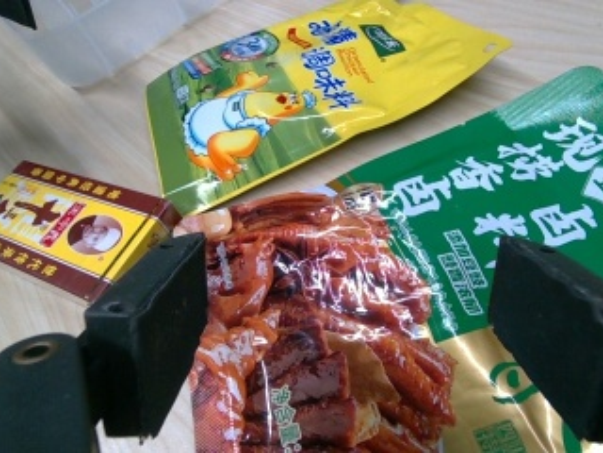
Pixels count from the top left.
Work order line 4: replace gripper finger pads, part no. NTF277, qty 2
[request] I need to know which of the point at (110, 163) and the point at (304, 253) is farther from the camera.
[reply] the point at (110, 163)
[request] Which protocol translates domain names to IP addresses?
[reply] DNS
[request] For this image, determine the depth of the point at (119, 293). No need to be exact. Spell it out.
[reply] seven centimetres
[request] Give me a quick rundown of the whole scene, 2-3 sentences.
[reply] Several packaged food items lie on a light wood-grain table: a yellow and green pouch with a cartoon chicken, a green packet with white Chinese text and a clear window showing reddish-brown food, and a small yellow and brown box with a portrait on it. Black gripper fingers come in from the left and right edges. Part of a translucent plastic container is visible at the top left.
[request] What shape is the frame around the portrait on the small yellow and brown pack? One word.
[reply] Oval
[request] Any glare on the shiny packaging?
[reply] Yes, bright reflections on the plastic
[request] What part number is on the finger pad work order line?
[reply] NTF277
[request] Which is closer: the point at (19, 134), the red snack bag at pixel (325, 348)?
[reply] the red snack bag at pixel (325, 348)
